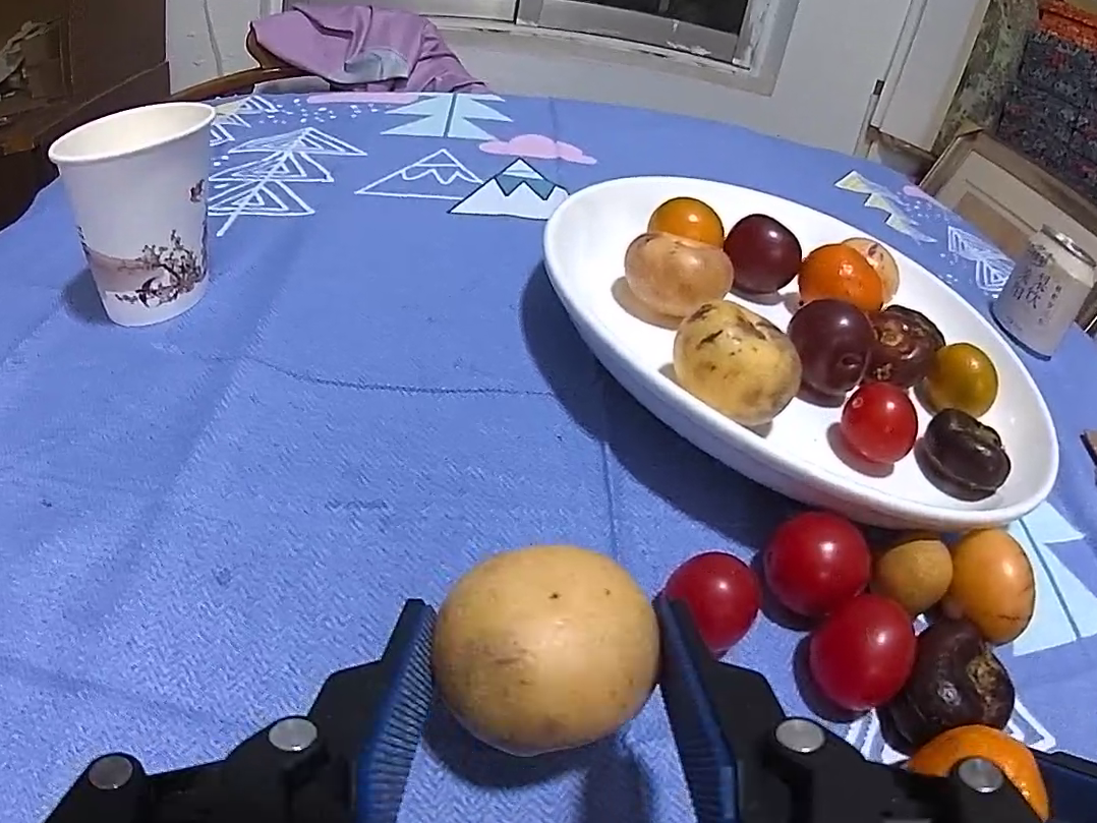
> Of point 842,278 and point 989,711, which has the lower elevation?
point 989,711
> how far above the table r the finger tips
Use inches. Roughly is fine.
1
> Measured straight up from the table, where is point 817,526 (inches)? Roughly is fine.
1
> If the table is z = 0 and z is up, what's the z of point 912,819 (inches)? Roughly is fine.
3
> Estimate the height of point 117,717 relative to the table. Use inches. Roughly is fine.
0
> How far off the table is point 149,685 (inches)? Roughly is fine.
0
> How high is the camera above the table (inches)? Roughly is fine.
6
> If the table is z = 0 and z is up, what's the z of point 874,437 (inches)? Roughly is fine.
1
